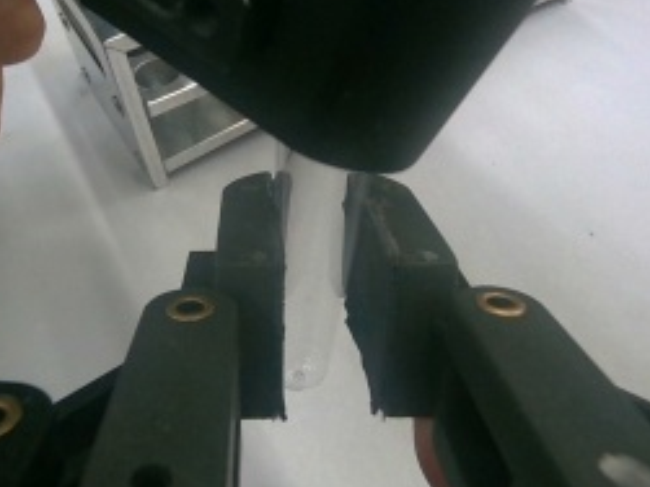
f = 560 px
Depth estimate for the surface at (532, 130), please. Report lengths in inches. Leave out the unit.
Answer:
9.8
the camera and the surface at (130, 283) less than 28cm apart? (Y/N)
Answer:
Y
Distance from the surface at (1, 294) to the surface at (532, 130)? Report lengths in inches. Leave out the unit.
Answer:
8.9
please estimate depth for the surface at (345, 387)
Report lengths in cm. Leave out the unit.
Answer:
18.2
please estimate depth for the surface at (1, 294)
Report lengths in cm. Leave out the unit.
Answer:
20.2
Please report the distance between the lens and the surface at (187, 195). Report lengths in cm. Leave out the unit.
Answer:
23.0
